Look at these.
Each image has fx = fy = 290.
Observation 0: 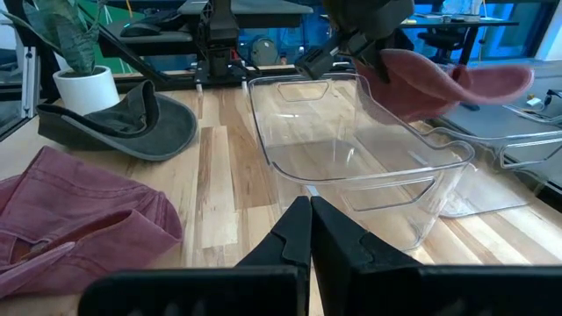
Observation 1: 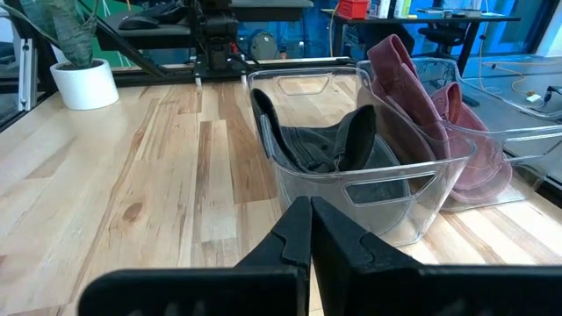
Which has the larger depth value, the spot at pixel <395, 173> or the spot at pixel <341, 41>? the spot at pixel <341, 41>
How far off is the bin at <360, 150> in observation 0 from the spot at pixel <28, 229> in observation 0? 409 millimeters
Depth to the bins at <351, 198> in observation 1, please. 222 millimeters
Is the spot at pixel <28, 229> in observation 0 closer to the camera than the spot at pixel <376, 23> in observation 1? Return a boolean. true
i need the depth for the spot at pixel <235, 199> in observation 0 341 millimeters
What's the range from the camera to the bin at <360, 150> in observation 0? 441 millimeters
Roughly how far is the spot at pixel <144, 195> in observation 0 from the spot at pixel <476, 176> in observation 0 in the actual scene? 422 millimeters
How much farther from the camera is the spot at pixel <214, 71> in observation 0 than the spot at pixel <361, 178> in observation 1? 496 millimeters
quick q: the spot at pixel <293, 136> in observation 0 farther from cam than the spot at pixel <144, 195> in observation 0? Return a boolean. true
